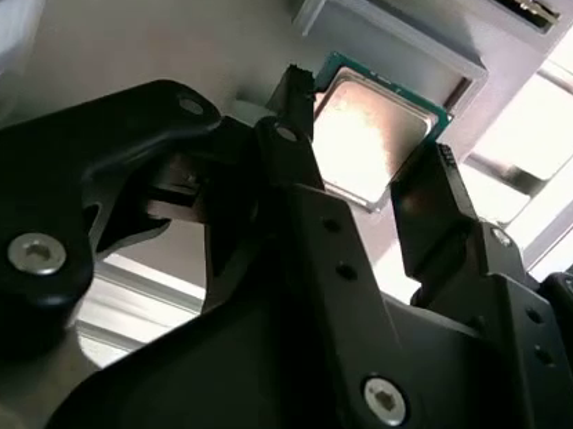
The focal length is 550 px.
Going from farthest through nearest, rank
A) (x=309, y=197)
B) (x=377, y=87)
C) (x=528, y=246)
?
(x=528, y=246)
(x=377, y=87)
(x=309, y=197)

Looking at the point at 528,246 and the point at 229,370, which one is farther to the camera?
the point at 528,246

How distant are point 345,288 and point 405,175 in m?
0.082

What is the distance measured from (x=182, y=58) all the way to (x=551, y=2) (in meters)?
0.107

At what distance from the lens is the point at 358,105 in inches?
5.50

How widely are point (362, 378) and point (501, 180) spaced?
0.502 feet

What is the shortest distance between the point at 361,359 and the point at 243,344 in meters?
0.015

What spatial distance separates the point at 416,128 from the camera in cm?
14.3

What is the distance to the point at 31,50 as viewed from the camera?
0.171 metres

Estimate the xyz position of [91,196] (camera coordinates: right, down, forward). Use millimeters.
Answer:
(-30, -3, 88)

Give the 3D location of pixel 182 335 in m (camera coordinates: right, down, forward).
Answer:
(-0.013, 0.015, 0.071)

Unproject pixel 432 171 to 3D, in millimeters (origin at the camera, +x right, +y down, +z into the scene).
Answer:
(39, -11, 141)

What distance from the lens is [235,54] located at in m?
0.167

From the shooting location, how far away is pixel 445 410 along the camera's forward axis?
0.074m

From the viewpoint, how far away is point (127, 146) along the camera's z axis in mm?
92

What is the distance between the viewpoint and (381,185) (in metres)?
0.154

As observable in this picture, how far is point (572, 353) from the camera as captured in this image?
0.101 metres

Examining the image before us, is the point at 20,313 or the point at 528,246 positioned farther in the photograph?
the point at 528,246

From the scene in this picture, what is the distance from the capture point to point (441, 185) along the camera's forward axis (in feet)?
0.445

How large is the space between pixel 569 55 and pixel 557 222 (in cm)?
6.9

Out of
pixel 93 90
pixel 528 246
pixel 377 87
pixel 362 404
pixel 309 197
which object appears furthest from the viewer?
pixel 528 246

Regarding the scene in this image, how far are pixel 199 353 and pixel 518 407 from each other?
43 millimetres

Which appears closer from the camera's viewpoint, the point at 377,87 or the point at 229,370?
the point at 229,370
